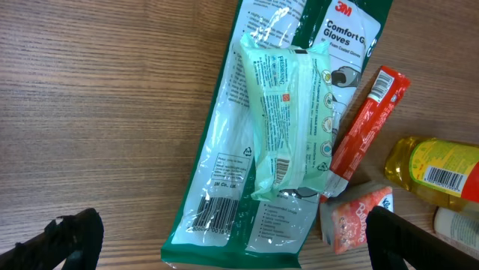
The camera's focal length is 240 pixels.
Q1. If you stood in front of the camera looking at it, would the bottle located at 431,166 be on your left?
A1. Yes.

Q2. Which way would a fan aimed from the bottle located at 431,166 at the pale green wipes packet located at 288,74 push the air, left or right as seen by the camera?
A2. Left.

